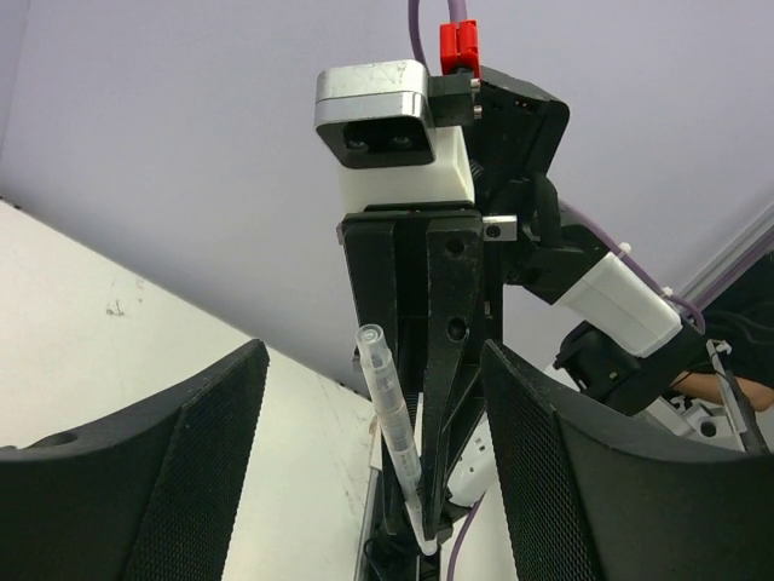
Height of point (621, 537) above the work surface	0.486 metres.
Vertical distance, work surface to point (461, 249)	0.471 metres.
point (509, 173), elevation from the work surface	0.495 metres.
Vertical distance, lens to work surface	0.525 metres.
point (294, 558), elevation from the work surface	0.000 metres.
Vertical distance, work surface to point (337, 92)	0.495 metres.
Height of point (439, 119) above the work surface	0.505 metres.
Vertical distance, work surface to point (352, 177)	0.464 metres.
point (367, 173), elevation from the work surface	0.469 metres.
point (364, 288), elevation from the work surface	0.433 metres.
